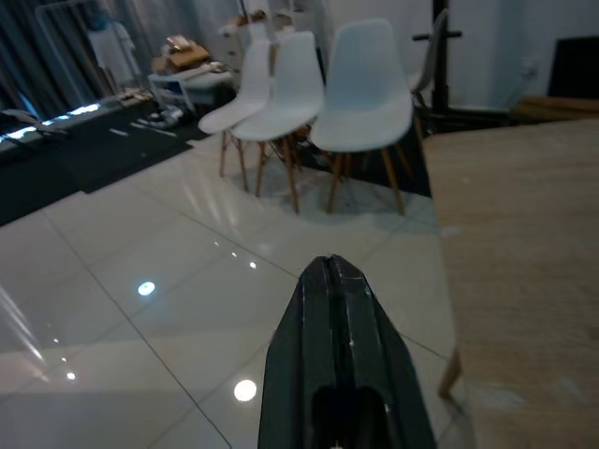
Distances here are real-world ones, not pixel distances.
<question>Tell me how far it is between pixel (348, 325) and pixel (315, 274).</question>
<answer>0.021 m</answer>
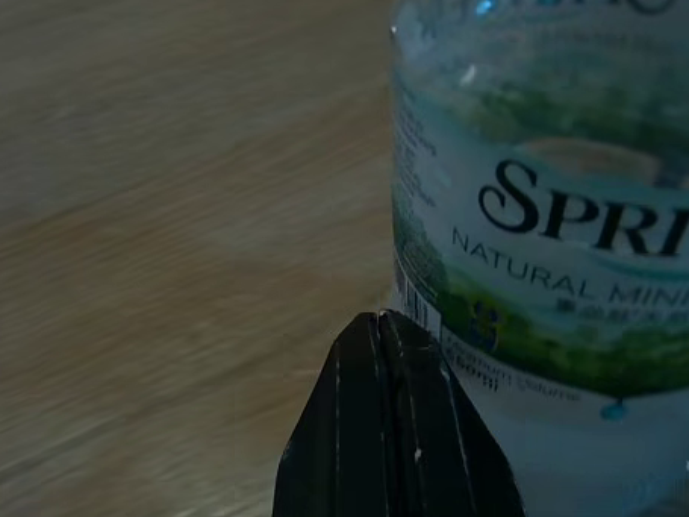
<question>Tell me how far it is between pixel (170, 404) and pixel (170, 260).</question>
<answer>0.052 m</answer>
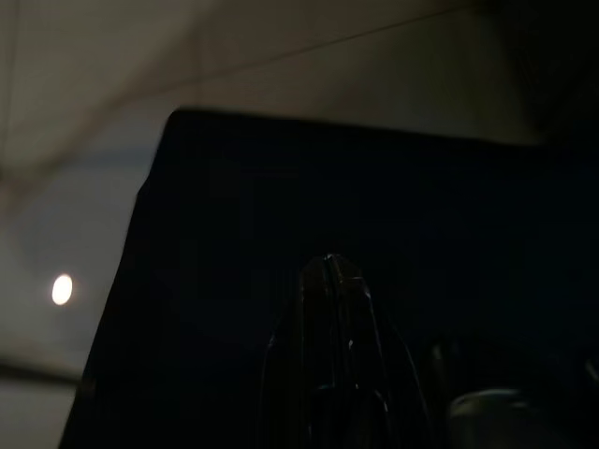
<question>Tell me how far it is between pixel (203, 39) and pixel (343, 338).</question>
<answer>1.068 m</answer>
